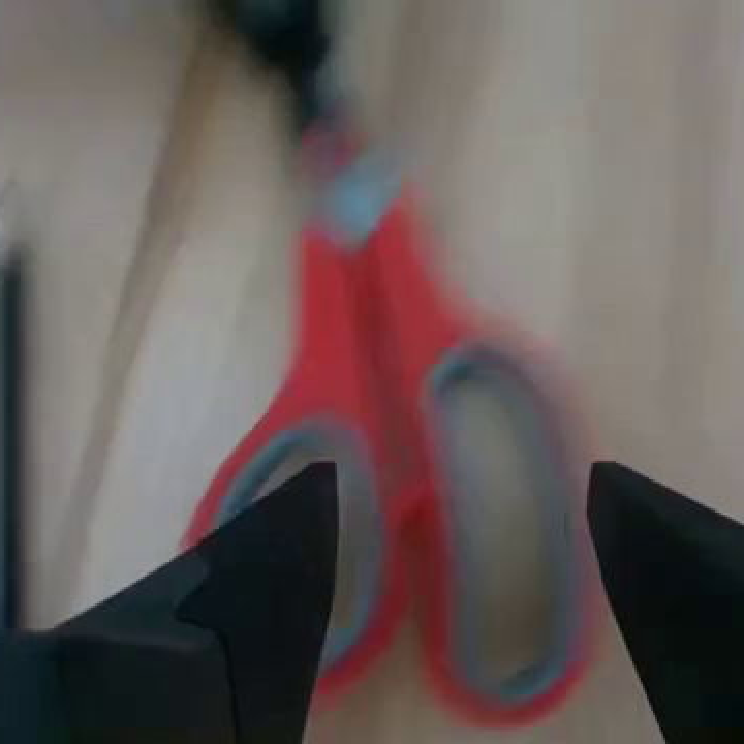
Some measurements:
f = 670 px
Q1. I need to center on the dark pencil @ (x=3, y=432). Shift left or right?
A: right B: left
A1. B

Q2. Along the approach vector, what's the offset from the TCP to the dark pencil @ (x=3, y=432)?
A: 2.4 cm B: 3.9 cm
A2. A

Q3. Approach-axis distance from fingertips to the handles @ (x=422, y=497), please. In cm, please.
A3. 1.6 cm

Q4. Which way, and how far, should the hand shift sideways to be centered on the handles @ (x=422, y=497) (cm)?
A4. 0.7 cm left

